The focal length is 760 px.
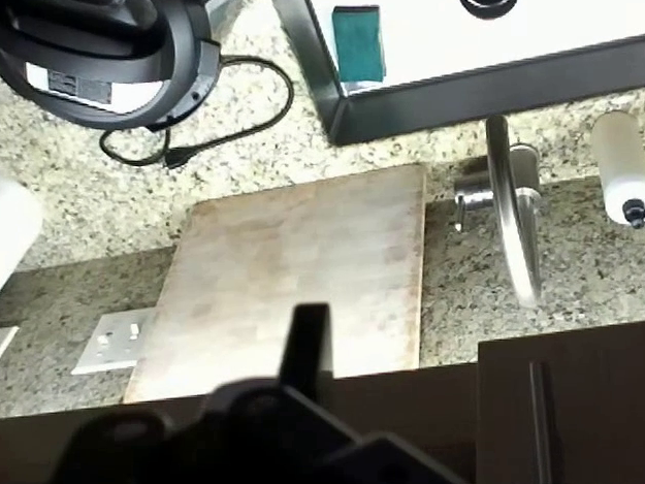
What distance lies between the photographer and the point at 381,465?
93 millimetres

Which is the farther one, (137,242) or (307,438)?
(137,242)

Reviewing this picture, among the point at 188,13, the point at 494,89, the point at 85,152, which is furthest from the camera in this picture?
the point at 85,152

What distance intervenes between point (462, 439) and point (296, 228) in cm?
68.7

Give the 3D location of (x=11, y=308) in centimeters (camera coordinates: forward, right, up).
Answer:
(129.7, -50.4, -10.9)

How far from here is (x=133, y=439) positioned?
0.108m

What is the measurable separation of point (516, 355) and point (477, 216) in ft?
2.027

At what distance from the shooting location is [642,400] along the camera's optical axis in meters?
0.413

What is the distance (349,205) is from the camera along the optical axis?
1099 millimetres

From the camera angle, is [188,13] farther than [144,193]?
No

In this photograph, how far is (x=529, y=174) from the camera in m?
1.020

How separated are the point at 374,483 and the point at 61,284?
130.0 centimetres

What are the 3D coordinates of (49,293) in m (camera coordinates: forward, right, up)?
(1.302, -0.447, -0.086)

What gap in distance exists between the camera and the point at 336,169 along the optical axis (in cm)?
114.4

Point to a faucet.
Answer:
(512,207)

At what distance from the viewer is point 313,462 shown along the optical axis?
3.77 inches

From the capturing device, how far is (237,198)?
3.954 ft

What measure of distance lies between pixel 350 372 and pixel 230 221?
15.20 inches
